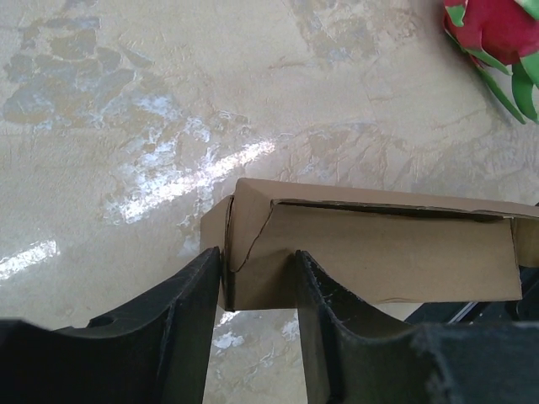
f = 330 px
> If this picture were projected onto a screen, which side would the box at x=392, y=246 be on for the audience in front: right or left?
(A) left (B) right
(B)
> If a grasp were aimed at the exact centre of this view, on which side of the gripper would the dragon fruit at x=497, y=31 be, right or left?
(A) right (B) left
(A)
